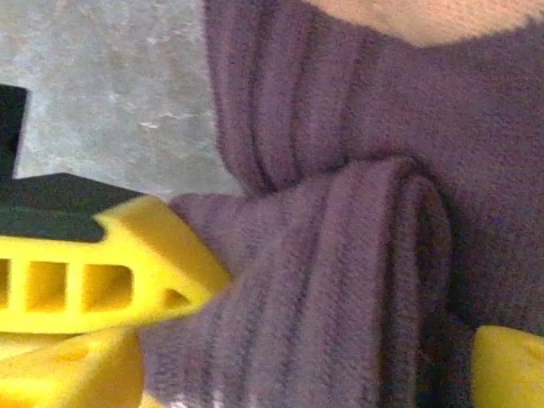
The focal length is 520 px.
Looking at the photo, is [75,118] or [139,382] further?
[75,118]

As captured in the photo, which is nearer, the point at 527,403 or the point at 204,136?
the point at 527,403

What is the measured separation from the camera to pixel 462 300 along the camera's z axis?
0.349 ft

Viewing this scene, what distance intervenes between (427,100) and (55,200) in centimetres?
8.2

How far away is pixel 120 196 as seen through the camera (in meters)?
0.13

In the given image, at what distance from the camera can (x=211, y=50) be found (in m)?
0.11

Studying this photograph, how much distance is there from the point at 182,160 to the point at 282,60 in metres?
0.08

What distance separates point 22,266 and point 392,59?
3.38 inches

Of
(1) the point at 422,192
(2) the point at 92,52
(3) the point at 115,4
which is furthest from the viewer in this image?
(2) the point at 92,52

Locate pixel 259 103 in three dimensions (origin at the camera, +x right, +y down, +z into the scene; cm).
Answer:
(-0.3, -2.2, 11.4)

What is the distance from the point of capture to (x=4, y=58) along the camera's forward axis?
28.3cm

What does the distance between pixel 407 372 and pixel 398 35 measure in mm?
62

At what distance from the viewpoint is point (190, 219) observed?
5.39 inches

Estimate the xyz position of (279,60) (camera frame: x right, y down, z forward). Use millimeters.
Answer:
(2, -31, 109)

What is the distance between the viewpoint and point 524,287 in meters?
0.10

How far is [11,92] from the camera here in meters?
0.15

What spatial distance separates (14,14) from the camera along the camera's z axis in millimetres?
260

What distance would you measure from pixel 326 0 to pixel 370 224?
0.153ft

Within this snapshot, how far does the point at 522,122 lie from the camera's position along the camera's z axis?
0.09 m

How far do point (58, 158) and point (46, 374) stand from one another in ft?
0.67

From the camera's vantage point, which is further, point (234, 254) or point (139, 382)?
point (234, 254)

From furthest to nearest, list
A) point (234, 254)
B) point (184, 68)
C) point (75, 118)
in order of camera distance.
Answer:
point (75, 118)
point (184, 68)
point (234, 254)

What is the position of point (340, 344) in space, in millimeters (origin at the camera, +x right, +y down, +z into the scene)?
(12, 23, 89)
